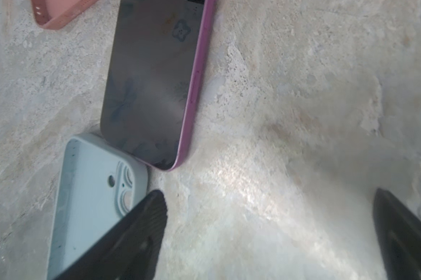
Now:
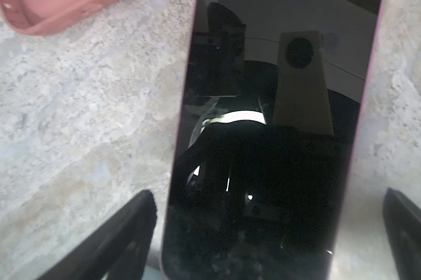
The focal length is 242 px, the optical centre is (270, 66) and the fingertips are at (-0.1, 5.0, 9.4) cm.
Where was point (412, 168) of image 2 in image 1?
[239, 111]
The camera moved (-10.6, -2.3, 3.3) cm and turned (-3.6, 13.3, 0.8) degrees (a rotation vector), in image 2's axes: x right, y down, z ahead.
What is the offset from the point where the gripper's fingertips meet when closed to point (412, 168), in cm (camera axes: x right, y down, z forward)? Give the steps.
Same point in image 1: (239, 111)
Lens distortion: small
Corrected for the turn = (239, 111) rotated by (3.6, -13.3, -0.8) degrees = (180, 98)
Parallax in x = 180 - 412 = -232 px
Pixels from centre = 180 - 270 = -90 px
Depth = (focal length * move right - pixels from centre * move ahead) / parallax = (242 * (-10.6) - (-90) * 3.3) / (-232) = (-2565.2 - (-297)) / (-232) = -2268.2 / (-232) = 9.8 cm
Right of the camera: about 5.8 cm
Down from the camera: about 3.9 cm
From the fingertips = (right, down, depth) - fingertips = (5.8, 3.9, 9.8) - (-0.1, 5.0, 9.4) = (5.9, -1.1, 0.4) cm
Between the fingers? no
